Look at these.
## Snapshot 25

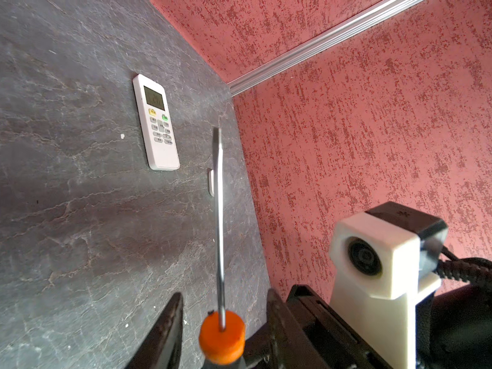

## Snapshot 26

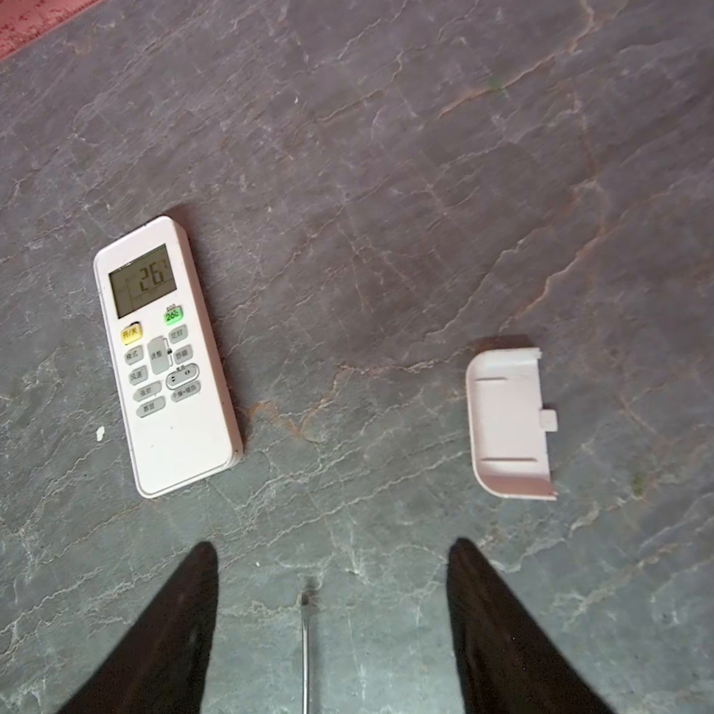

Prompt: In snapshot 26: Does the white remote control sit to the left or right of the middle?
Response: left

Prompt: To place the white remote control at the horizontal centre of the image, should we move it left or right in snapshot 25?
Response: right

